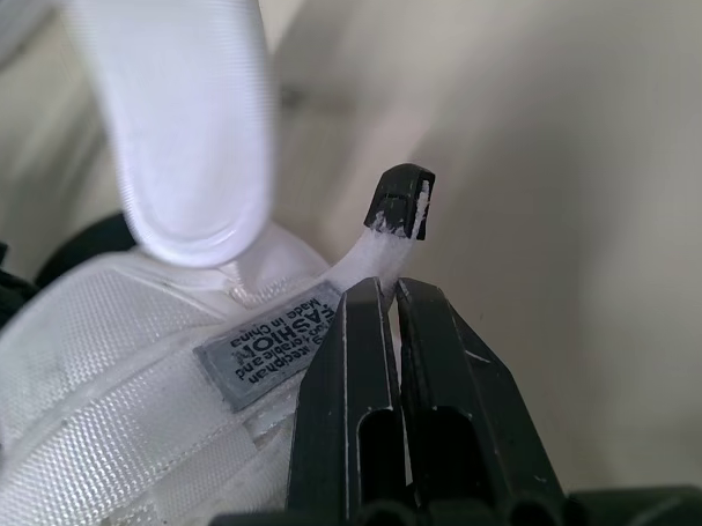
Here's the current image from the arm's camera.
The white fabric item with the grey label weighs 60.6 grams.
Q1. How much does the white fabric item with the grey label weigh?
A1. The white fabric item weighs 60.6 grams.

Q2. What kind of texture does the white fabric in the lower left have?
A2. It has a woven, mesh-like texture.

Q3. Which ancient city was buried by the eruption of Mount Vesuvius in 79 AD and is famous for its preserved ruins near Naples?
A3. Pompeii was the city buried by the eruption of Vesuvius.

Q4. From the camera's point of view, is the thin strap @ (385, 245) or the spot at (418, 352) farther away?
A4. thin strap @ (385, 245)

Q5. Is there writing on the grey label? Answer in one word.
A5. Yes

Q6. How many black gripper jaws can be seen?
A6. Two jaws

